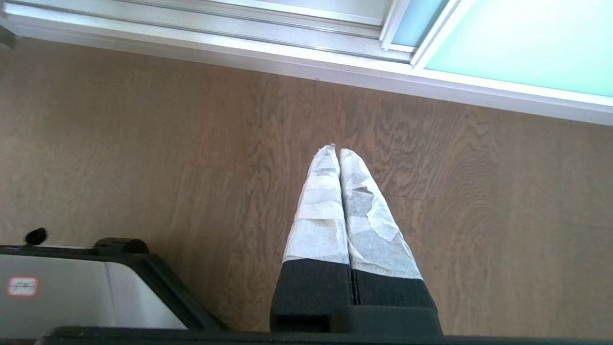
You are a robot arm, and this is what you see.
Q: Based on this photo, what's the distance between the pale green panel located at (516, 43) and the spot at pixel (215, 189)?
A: 574 mm
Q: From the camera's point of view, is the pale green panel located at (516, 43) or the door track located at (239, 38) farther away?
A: the door track
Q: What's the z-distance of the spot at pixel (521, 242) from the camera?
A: 621 mm
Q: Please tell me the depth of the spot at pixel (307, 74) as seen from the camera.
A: 638 mm
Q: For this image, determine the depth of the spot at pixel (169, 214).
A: 615 mm
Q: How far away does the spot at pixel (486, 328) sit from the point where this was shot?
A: 600 mm
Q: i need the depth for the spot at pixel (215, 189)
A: 622 mm
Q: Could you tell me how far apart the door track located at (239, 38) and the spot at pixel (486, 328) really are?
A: 743 mm
